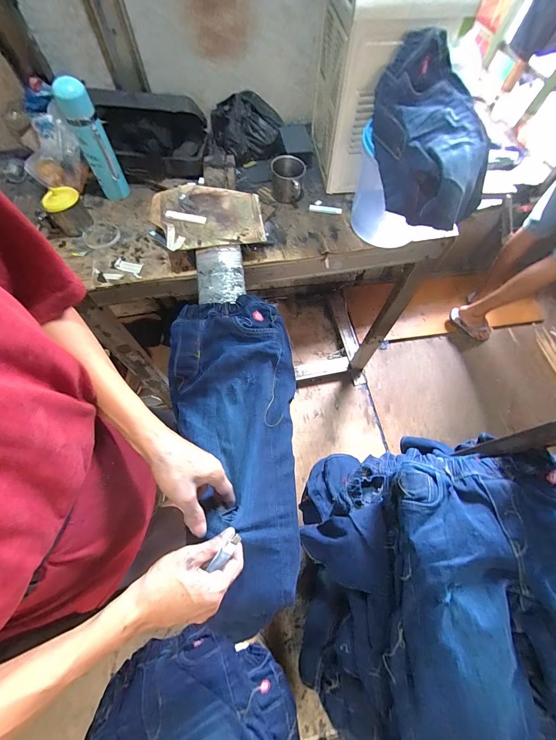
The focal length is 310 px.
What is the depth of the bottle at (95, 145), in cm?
69.3
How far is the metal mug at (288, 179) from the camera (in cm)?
77.3
